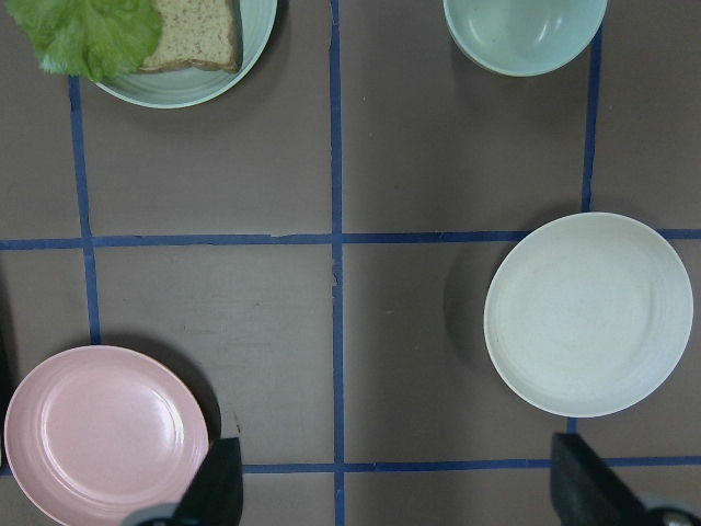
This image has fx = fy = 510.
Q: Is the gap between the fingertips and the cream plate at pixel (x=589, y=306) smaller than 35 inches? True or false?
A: true
